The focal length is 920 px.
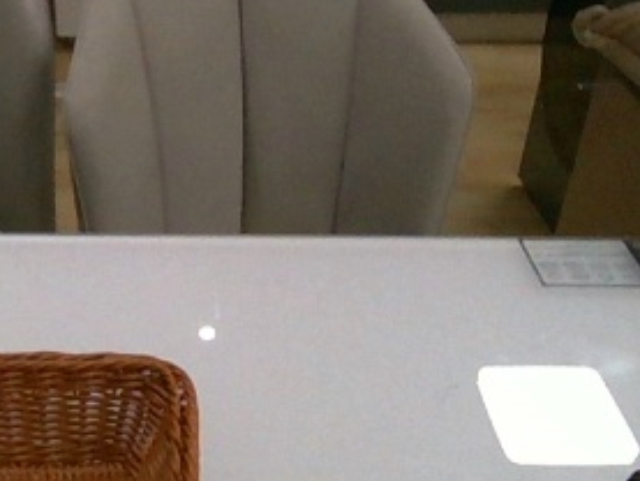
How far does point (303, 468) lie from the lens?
1.862 feet

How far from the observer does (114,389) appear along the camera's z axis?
52.2 cm

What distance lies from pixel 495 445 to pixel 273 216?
1.968 ft

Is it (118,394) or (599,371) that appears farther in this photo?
(599,371)

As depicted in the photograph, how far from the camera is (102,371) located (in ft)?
1.703

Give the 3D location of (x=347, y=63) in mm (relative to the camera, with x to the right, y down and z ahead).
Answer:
(29, -204, 1097)

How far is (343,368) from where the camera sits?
26.49 inches

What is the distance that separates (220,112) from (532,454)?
2.022ft

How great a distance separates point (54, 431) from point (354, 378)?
228 millimetres

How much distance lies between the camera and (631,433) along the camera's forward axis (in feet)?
2.137

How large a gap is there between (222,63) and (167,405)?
2.102ft

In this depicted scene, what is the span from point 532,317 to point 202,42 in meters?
0.512

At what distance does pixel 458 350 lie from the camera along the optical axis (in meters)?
0.711

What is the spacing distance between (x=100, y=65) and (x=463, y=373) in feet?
1.752

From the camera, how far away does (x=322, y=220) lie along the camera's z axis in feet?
3.862

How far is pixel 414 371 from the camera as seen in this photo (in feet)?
2.240

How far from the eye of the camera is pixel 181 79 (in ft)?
3.505

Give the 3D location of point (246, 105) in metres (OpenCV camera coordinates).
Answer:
(-0.089, -0.160, 1.103)

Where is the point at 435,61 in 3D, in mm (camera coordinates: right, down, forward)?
(124, -199, 1076)
